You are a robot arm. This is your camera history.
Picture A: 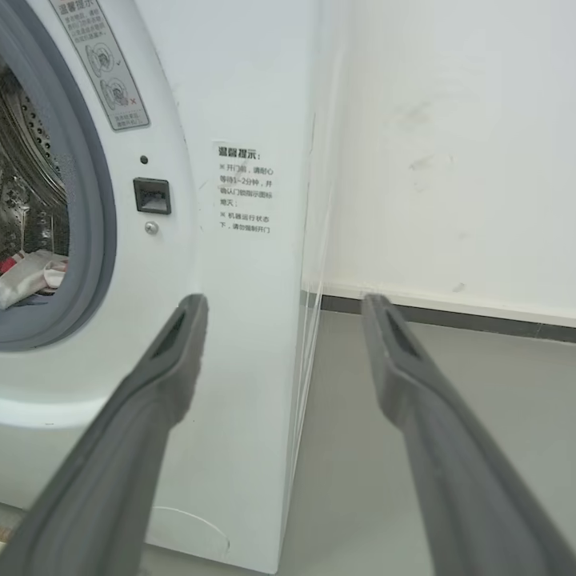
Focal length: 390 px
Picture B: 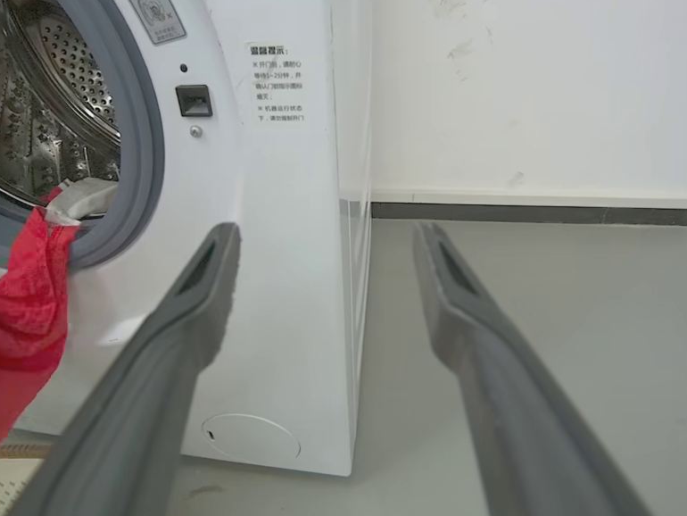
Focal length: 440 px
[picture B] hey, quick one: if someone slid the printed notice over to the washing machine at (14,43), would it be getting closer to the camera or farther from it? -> farther
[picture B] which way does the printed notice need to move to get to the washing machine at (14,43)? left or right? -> left
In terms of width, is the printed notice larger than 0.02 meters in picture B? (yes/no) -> yes
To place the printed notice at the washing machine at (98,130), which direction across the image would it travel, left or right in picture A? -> left
